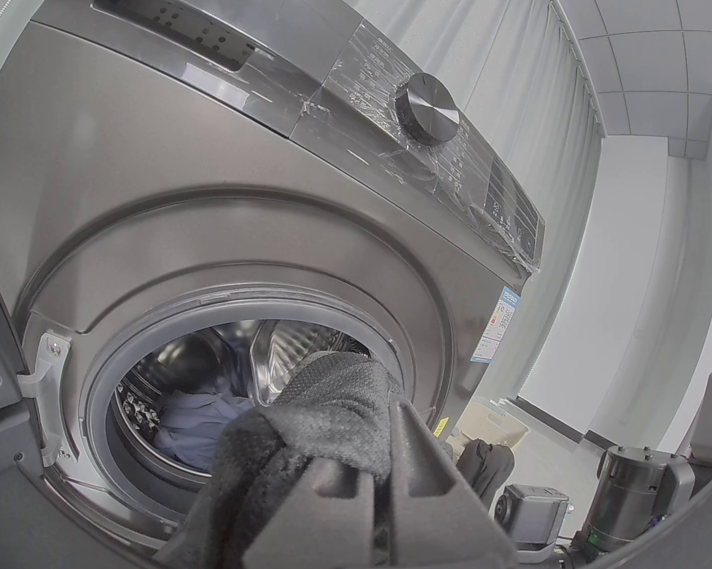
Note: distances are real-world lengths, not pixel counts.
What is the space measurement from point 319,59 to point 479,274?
254mm

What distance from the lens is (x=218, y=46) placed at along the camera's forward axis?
0.11 m

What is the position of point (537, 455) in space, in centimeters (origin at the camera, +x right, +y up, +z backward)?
(109.8, -110.2, -126.5)

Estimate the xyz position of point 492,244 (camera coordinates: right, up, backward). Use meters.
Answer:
(0.152, 0.043, -0.270)

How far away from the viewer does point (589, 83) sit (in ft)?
4.51

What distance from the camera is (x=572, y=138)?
4.682 ft

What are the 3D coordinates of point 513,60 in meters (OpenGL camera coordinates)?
(0.794, 1.134, -0.912)

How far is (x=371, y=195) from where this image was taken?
0.607 ft

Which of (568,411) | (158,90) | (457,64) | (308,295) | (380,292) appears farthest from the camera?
(568,411)

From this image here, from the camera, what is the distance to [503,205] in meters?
0.26

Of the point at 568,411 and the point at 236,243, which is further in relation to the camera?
the point at 568,411

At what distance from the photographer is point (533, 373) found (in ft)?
6.54

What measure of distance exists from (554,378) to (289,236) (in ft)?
8.32

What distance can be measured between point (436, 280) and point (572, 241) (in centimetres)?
241.8

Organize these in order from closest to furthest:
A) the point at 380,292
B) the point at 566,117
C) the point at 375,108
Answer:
the point at 375,108, the point at 380,292, the point at 566,117

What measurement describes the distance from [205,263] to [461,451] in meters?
0.74

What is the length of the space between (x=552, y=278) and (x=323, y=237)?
2.21 meters

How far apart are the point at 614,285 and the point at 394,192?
2557 millimetres

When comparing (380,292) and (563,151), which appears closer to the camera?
(380,292)

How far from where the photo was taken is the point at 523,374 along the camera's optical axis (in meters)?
2.03

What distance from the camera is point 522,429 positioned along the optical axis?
0.75m

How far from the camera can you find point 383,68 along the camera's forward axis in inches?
6.11
